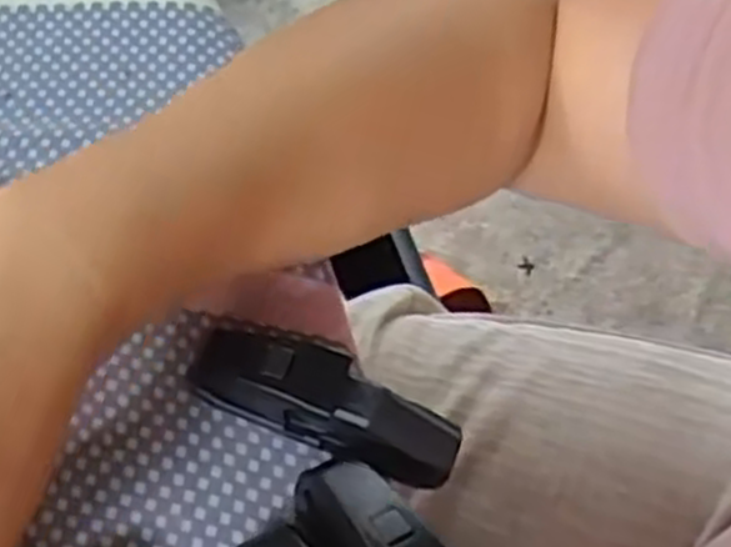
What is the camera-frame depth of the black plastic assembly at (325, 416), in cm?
25.9
